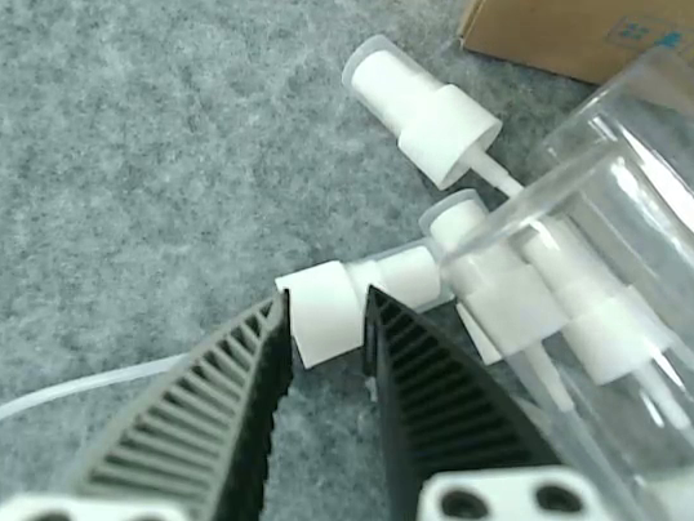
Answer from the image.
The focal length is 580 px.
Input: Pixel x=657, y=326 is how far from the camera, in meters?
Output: Estimated at 0.145 meters.
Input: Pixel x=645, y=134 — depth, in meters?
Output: It's roughly 0.155 meters from the lens.
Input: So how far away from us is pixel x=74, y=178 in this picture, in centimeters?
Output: Estimated at 17.0 centimeters.
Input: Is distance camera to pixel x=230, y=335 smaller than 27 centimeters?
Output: Yes
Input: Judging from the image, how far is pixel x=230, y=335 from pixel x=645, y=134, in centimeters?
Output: Just about 12.1 centimeters.
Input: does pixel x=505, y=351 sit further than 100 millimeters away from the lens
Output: Yes
